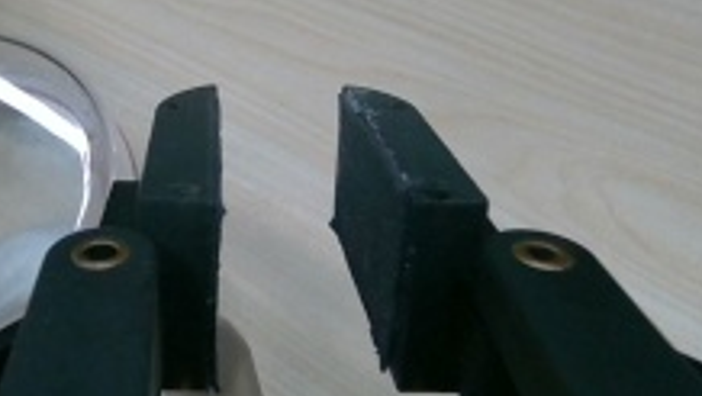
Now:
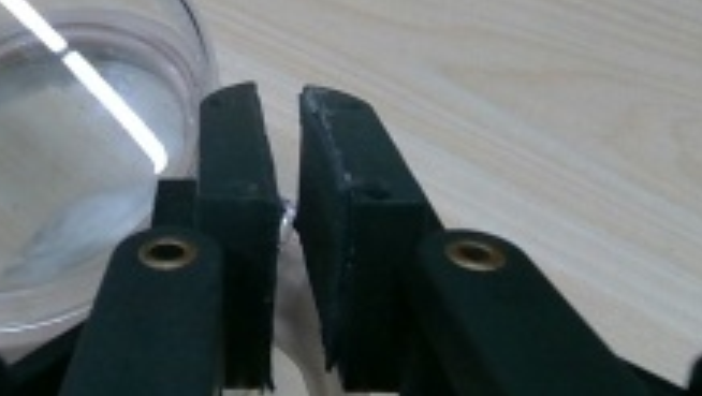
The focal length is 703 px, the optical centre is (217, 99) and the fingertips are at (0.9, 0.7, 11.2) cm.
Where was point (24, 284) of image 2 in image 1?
out of view
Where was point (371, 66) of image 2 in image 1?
[290, 105]
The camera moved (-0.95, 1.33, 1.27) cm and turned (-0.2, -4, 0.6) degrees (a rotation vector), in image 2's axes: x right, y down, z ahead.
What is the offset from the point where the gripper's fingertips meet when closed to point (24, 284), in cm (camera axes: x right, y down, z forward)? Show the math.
Match in image 1: out of view, so can't triangulate
Depth ≈ 11.1 cm
Right of the camera = (x - centre x) * depth / focal length = (24 - 217) * 11.1 / 703 = -3.0 cm
Down from the camera = (y - centre y) * depth / focal length = (284 - 99) * 11.1 / 703 = 2.9 cm
From the fingertips = (right, down, depth) - fingertips = (-3.0, 2.9, 11.1) - (0.9, 0.7, 11.2) = (-3.9, 2.2, -0.1) cm
Between the fingers? no
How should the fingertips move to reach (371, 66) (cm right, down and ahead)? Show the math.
Match in image 1: (290, 105)
Lens distortion: small
With the camera's turn undone = (290, 105) rotated by (0.2, 4, -0.6) degrees = (340, 102)
Parallax in y = 102 - 66 = 36 px
Pixels from centre = 102 - 99 = 3 px
Depth = (focal length * move down - pixels from centre * move ahead) / parallax = (703 * 1.33 - 3 * 1.27) / 36 = (934.99 - 3.81) / 36 = 931.18 / 36 = 25.9 cm
Right of the camera = (x - centre x) * depth / focal length = (371 - 217) * 25.9 / 703 = 5.7 cm
Down from the camera = (y - centre y) * depth / focal length = (66 - 99) * 25.9 / 703 = -1.2 cm
From the fingertips = (right, down, depth) - fingertips = (5.7, -1.2, 25.9) - (0.9, 0.7, 11.2) = (4.8, -1.9, 14.7) cm
Between the fingers? no
